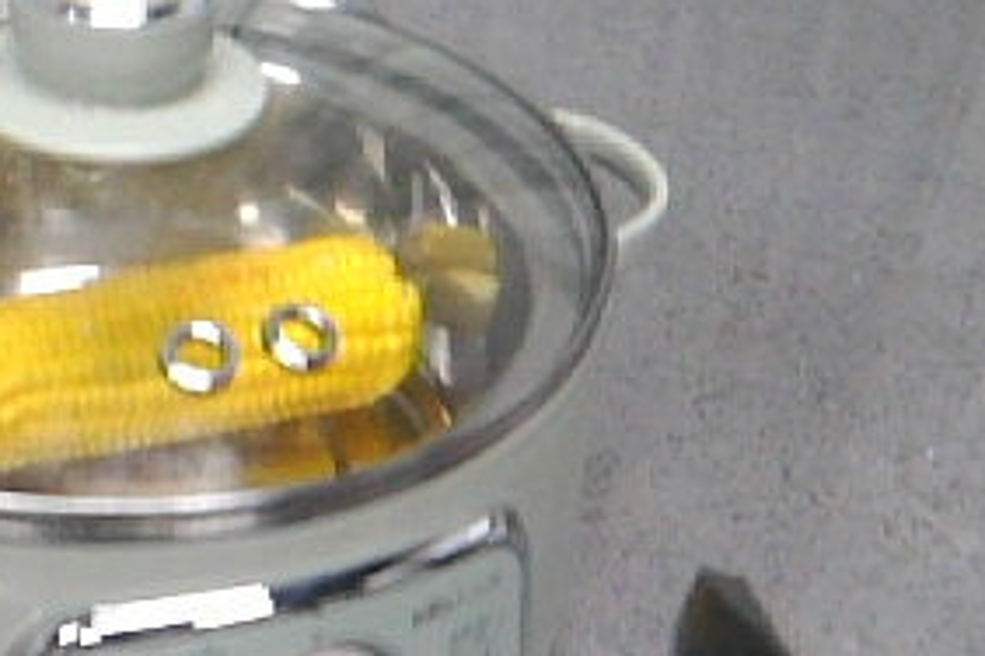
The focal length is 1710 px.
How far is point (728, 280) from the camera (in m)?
0.64
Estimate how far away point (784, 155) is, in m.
0.72
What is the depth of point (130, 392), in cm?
43.2
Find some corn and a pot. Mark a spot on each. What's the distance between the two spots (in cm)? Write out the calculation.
Corn: at (99, 364), depth ≈ 43.1 cm
Pot: at (89, 462), depth ≈ 42.9 cm
Gap in the image plane ≈ 2.5 cm
Depth gap = 43.1 − 42.9 = 0.2 cm
Distance = √(gap in the image plane² + depth gap²) = √(2.5² + 0.2²) = 2.5 cm
